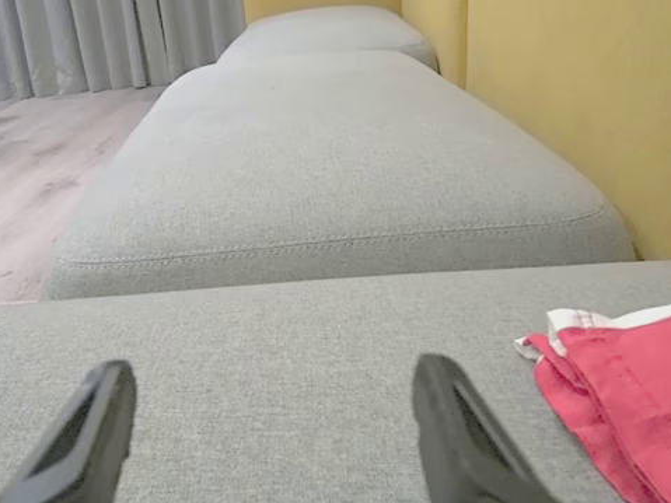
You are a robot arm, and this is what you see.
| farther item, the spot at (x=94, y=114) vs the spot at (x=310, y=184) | the spot at (x=94, y=114) |
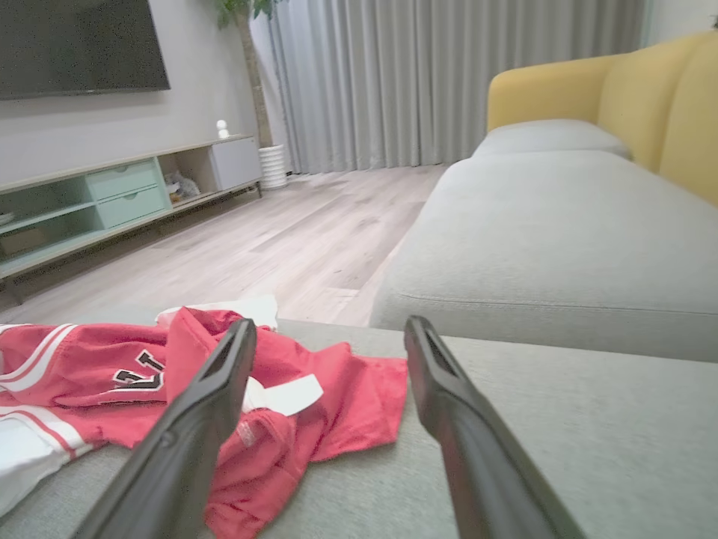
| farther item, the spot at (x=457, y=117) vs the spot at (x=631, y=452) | the spot at (x=457, y=117) |
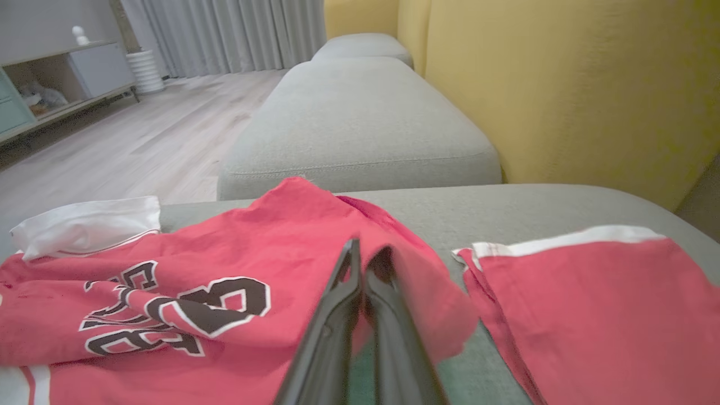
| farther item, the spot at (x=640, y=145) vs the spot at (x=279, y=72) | the spot at (x=279, y=72) |
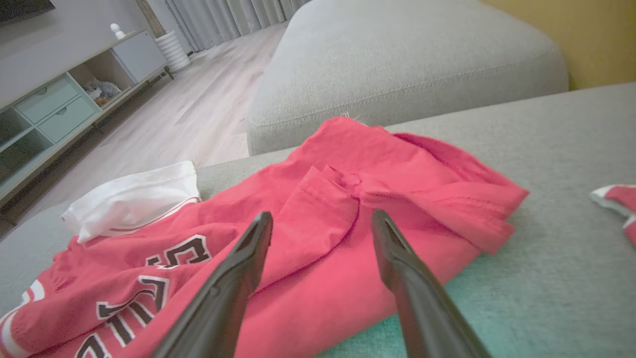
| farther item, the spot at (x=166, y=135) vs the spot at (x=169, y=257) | the spot at (x=166, y=135) |
